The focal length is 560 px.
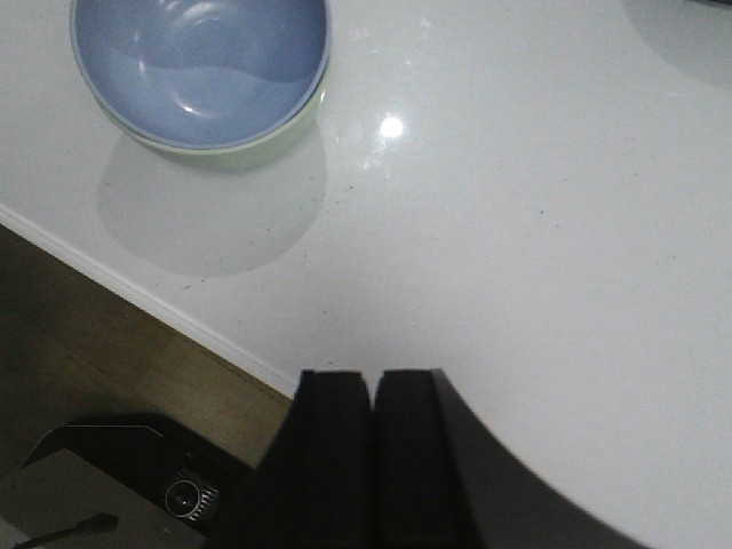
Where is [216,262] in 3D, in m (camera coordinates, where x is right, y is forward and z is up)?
(-0.086, 0.332, -0.001)

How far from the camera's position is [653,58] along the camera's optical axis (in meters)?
0.391

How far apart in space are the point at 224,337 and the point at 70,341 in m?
0.955

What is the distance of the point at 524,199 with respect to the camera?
35.1 centimetres

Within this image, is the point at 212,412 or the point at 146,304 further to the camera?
the point at 212,412

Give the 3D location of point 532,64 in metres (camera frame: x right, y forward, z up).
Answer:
(0.116, 0.386, 0.134)

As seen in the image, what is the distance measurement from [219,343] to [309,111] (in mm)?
138

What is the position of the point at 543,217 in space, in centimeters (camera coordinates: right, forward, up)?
(11.2, 34.7, 2.7)

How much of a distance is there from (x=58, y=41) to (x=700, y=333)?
1.456 ft

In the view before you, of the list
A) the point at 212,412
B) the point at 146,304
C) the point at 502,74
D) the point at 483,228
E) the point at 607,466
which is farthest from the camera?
the point at 212,412

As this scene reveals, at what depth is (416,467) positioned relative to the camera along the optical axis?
0.086 m

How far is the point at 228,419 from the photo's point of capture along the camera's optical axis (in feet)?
3.537

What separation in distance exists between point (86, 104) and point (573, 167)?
315mm

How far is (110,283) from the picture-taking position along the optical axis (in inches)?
12.88

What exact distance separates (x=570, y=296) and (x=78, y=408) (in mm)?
1031

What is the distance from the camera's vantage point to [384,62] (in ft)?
1.259

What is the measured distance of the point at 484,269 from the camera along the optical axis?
33.5 centimetres

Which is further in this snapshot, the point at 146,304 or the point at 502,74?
the point at 502,74

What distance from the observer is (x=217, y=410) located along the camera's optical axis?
3.552 ft

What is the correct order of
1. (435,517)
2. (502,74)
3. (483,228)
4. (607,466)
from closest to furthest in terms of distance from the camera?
(435,517) → (607,466) → (483,228) → (502,74)

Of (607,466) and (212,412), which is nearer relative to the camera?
(607,466)

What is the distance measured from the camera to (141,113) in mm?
319

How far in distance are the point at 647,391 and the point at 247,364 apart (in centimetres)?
22.1
